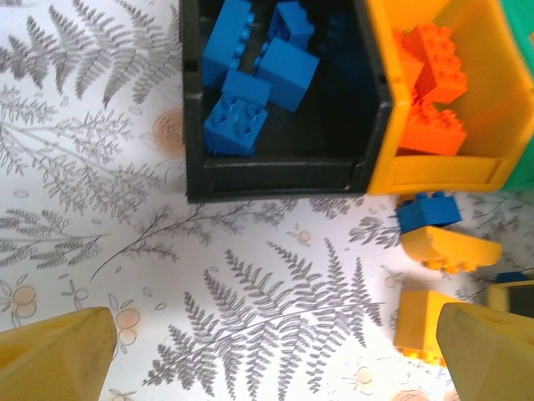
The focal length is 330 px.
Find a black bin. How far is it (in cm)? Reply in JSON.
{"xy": [318, 149], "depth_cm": 25.8}
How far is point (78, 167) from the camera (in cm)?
21.1
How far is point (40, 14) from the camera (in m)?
0.239
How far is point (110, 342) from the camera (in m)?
0.093
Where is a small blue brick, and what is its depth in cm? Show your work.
Position in the image: (289, 25)
Endpoints: (272, 17), (313, 29)
Span in the image = √((313 − 272)² + (29 − 17)²) = 43 px
Actual span ≈ 3.5 cm
Depth = focal length × actual span / span in the image = 330 × 3.5 / 43 = 26.9 cm
